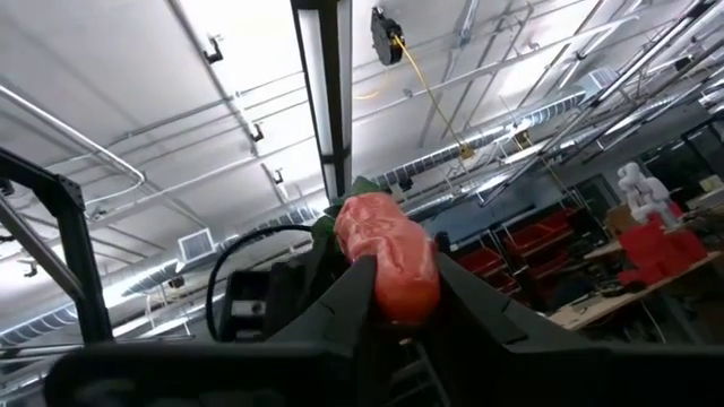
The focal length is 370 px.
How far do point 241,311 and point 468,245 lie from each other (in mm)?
4707

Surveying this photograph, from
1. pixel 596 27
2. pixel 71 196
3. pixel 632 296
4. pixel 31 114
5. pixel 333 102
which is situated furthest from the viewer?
pixel 596 27

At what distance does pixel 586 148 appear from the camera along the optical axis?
519.1 cm

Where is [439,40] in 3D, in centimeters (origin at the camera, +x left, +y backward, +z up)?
(-64.3, -308.0, 140.2)

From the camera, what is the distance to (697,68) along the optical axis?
4816 mm

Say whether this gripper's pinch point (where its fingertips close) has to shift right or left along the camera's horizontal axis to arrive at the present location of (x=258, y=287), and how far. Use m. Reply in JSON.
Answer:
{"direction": "left", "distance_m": 0.081}

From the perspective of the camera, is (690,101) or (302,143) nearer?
(302,143)

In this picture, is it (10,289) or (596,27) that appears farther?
(596,27)

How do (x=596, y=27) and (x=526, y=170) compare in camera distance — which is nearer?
(x=596, y=27)

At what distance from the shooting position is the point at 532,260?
4517mm

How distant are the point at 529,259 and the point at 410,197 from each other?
5.771 feet

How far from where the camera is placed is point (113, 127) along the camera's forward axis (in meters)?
2.423

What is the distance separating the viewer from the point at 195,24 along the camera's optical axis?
2.018 m

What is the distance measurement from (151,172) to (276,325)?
10.738ft

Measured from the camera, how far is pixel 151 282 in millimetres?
4111

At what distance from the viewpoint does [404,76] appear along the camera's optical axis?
3307 mm

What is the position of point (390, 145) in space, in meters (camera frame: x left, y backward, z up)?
(-0.318, -4.254, 0.702)

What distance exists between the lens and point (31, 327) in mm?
3440

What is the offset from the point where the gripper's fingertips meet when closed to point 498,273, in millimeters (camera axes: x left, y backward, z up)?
(-1640, -4356, -806)

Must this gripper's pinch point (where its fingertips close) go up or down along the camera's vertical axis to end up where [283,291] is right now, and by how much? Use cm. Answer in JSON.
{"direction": "down", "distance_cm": 3.3}

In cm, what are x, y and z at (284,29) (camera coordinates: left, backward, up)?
(49.8, -229.2, 110.8)

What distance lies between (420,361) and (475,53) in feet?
10.555

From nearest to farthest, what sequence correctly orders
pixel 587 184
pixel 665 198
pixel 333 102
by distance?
pixel 333 102 < pixel 665 198 < pixel 587 184

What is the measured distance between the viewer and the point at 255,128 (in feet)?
9.826

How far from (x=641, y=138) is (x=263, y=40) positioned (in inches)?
211.85

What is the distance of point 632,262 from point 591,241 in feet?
6.182

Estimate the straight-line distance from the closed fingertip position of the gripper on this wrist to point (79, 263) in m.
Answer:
0.738
